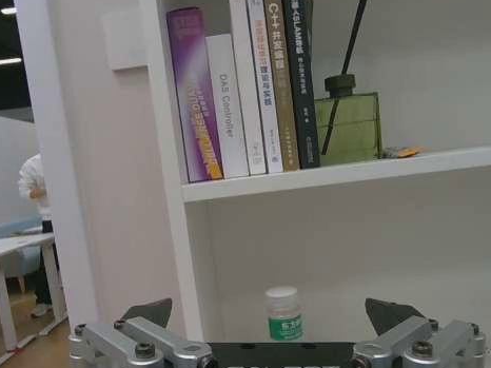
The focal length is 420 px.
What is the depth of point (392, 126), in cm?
67.8
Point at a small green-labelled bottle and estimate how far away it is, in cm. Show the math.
Location: (283, 314)
Edge pixels: (268, 315), (300, 313)
Size in the image = sqrt((300 - 268)^2 + (315 - 313)^2) = 32 px
Physical size ≈ 3.9 cm
Distance from the camera = focal length * physical size / size in the image = 420 * 3.9 / 32 = 51.2 cm
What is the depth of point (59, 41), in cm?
66.8
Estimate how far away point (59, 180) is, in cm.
68.6
